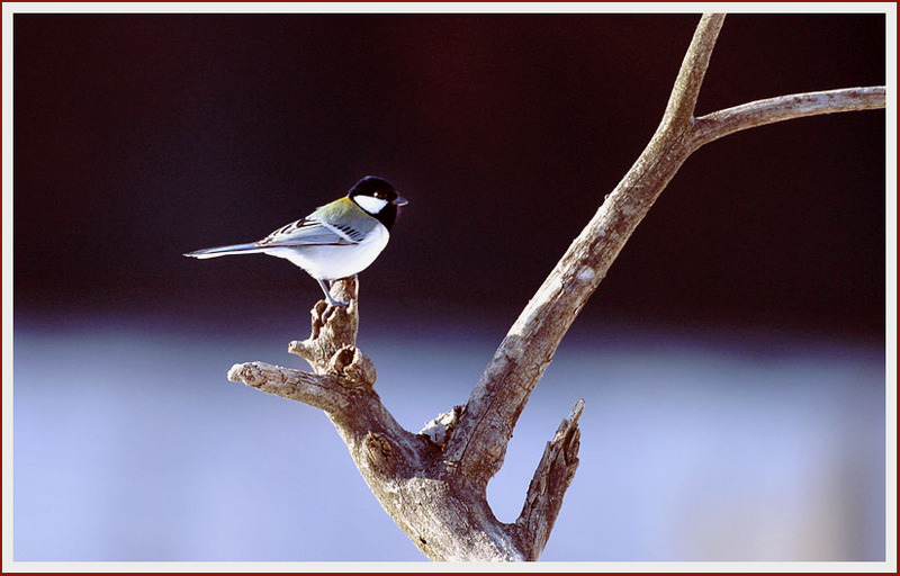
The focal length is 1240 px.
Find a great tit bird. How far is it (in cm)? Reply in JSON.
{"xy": [331, 234], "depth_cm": 73.3}
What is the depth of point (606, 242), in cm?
76.9
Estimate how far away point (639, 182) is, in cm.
77.5
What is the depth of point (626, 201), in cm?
77.2
